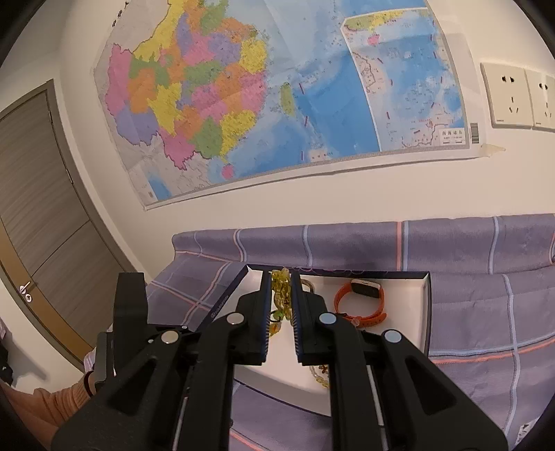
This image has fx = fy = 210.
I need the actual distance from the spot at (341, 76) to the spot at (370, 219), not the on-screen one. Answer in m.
It comes to 0.223 metres.
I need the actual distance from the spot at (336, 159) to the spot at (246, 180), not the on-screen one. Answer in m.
It comes to 0.180 metres.
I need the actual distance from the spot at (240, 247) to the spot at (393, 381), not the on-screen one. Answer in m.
It comes to 0.453 metres.
